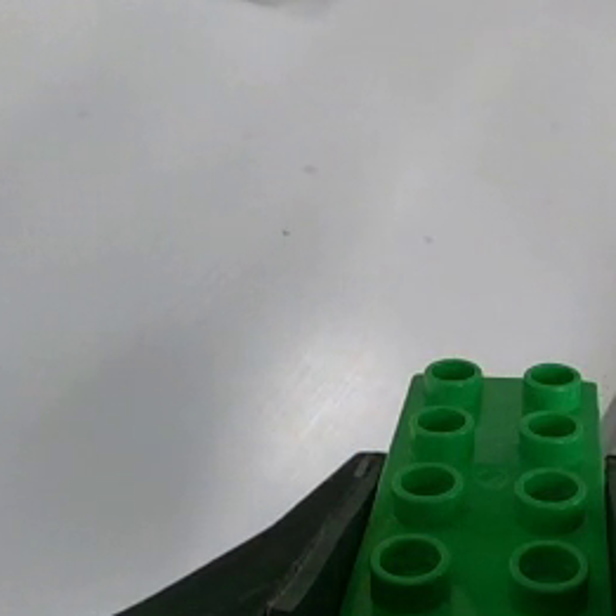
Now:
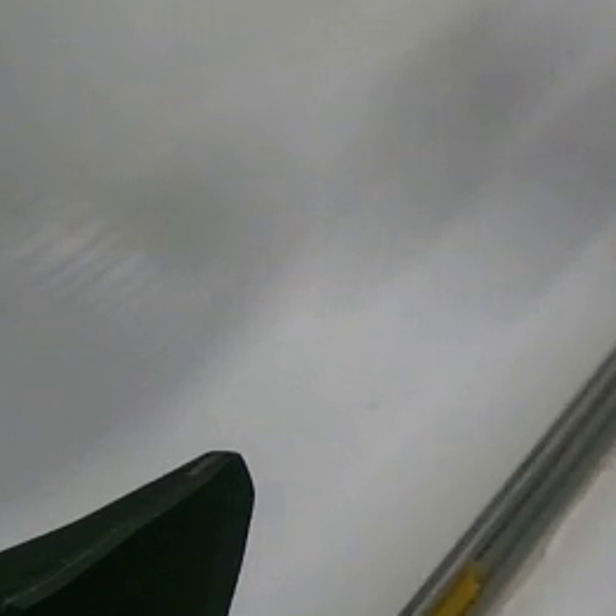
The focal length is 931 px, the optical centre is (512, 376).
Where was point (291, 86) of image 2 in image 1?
[163, 356]
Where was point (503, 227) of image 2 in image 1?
hidden
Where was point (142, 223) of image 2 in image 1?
[68, 491]
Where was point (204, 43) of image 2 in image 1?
[80, 354]
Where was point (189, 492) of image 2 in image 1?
on the gripper
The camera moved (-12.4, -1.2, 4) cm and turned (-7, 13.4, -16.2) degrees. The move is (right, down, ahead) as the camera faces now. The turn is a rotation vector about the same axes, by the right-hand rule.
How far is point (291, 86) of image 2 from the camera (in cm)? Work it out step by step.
Match in image 1: (163, 356)
Lens distortion: small
Without the rotation = (163, 356) rotated by (7, -13.4, 16.2) degrees = (-80, 87)
Disparity in x = -80 - 291 = -371 px
Pixels from centre = -80 - 512 = -592 px
Depth = (focal length * move right - pixels from centre * move ahead) / disparity = (931 * (-12.4) - (-592) * 4) / (-371) = (-11544.4 - (-2368)) / (-371) = -9176.4 / (-371) = 24.7 cm
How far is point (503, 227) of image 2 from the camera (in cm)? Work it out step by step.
Match in image 1: hidden, so can't triangulate
Estimated depth: about 33.5 cm
